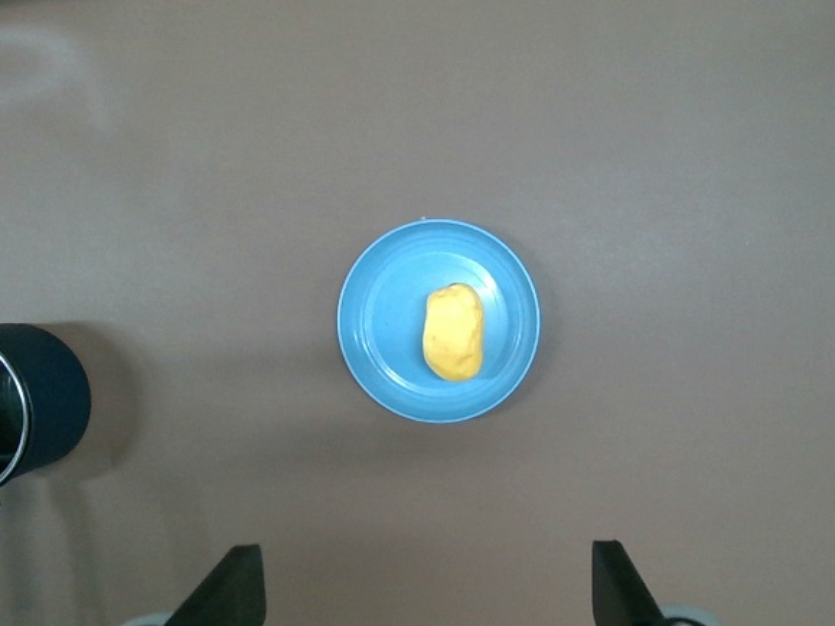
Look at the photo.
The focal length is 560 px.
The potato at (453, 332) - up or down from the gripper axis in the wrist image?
up
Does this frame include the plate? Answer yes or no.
yes
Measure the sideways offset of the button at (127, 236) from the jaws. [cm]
no button visible
